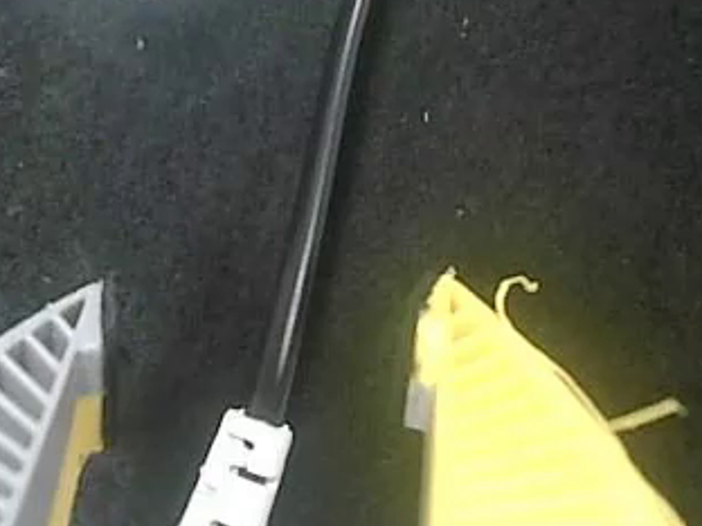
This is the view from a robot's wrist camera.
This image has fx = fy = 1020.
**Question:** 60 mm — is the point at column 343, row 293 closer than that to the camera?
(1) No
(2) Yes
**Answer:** 1

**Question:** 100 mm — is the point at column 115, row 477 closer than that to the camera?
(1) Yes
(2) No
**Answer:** 2

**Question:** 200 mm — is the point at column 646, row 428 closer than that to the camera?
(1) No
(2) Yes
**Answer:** 2

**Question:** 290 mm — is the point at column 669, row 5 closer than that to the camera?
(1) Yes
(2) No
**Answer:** 1

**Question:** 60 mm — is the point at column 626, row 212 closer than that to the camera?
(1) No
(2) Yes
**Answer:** 1

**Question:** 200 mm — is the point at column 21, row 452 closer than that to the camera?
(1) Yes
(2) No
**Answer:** 1

